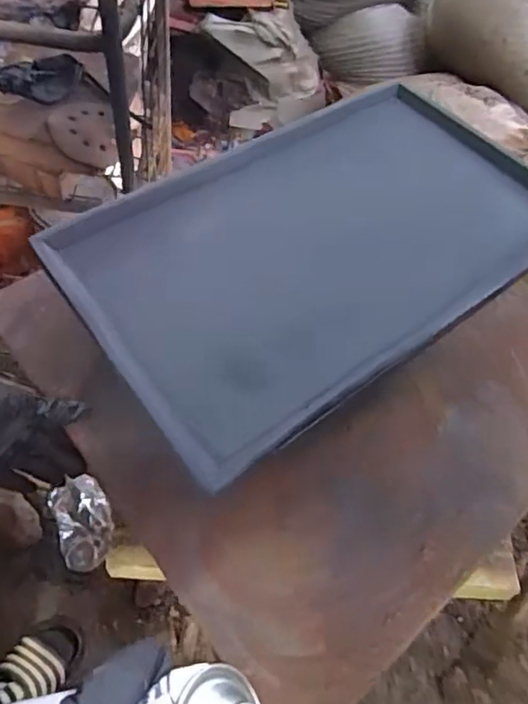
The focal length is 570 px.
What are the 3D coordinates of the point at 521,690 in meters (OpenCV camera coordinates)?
(0.502, 0.655, 1.162)

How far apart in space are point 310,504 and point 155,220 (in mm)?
283

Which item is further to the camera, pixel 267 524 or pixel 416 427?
pixel 416 427

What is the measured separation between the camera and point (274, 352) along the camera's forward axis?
397 millimetres

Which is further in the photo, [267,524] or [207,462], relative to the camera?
[267,524]

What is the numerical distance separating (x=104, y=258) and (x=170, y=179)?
0.09 m

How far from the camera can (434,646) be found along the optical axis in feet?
4.12

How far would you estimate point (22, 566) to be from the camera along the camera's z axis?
1240 mm

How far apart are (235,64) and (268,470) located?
5.611 ft

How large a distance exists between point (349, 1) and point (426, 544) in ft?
6.89

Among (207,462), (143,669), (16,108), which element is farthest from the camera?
(16,108)

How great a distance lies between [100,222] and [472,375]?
1.342 feet

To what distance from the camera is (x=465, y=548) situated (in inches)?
20.03

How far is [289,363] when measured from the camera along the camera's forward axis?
38.9cm

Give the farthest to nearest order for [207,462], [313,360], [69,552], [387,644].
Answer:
[69,552], [387,644], [313,360], [207,462]

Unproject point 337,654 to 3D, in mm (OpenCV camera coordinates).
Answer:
(58, 235, 465)

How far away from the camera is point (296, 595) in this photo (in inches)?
18.92

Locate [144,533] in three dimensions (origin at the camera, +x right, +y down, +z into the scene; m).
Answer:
(-0.104, 0.157, 0.508)

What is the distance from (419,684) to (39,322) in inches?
42.85

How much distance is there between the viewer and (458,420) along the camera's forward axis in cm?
57.6

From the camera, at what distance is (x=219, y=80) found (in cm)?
194.1

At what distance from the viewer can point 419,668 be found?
4.065ft

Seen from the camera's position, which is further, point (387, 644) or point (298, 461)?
point (298, 461)
